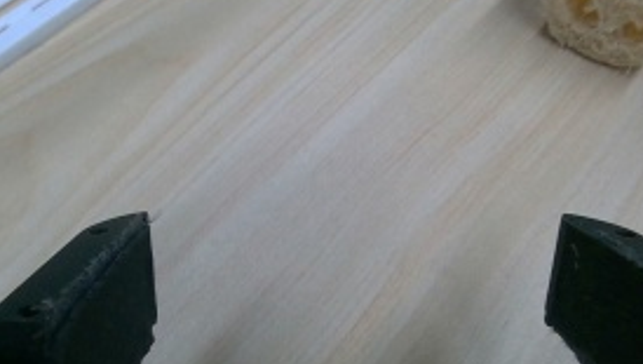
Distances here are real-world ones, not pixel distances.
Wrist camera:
### distance the point at <639, 179> and the point at <367, 17>
0.101 metres

### The point at <540, 301> and the point at <411, 313>: distance?
0.035 metres

### depth of the point at <430, 125>
0.159 metres

### Depth to the point at <62, 264>, please.
0.073 metres

